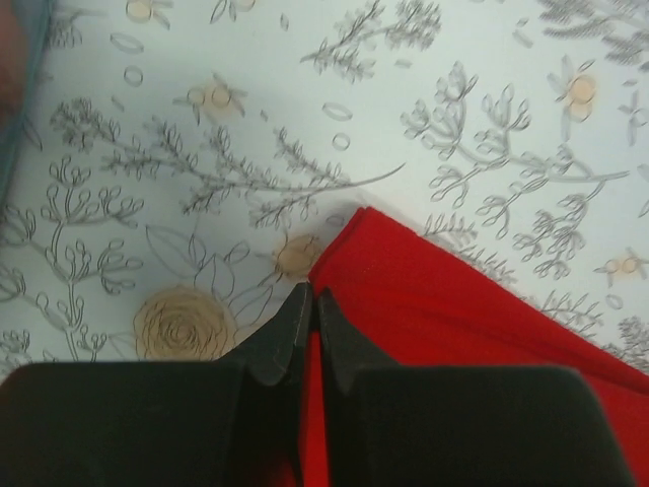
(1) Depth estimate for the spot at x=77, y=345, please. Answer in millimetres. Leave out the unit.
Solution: 154
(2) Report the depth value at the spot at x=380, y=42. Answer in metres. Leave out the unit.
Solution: 0.149
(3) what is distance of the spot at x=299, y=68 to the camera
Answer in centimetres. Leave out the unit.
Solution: 14.7
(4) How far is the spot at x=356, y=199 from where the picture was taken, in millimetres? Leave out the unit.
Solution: 157
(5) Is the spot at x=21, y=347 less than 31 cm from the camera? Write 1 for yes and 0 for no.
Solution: 1
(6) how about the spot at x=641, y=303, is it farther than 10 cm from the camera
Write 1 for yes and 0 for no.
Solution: 1
